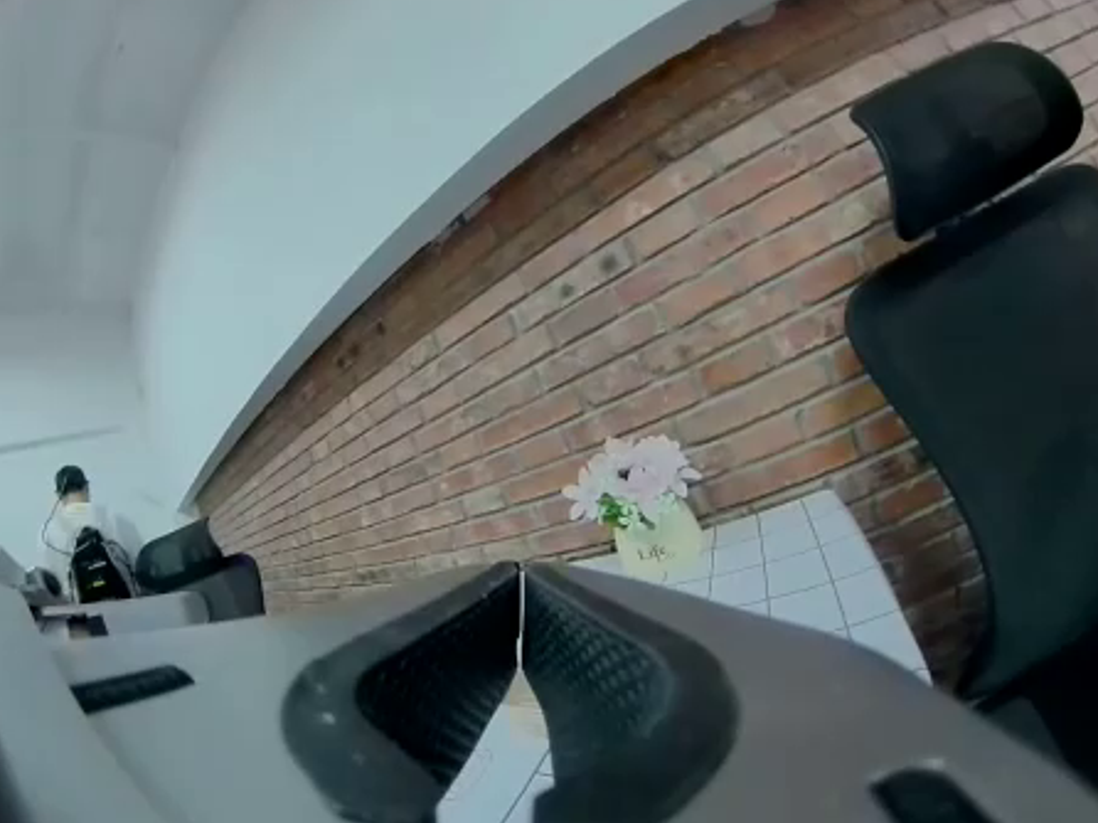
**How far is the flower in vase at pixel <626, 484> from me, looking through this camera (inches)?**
17.9 in

